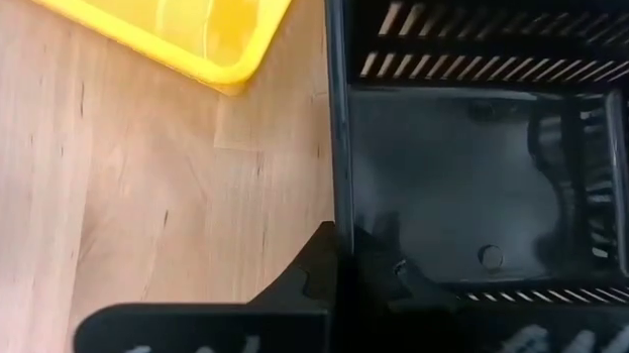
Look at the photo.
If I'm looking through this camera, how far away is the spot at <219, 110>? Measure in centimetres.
13.7 centimetres.
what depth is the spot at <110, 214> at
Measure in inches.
5.1 inches.
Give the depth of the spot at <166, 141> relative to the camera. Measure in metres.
0.134 metres.
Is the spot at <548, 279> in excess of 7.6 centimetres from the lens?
Yes.
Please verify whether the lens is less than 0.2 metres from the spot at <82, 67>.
Yes.
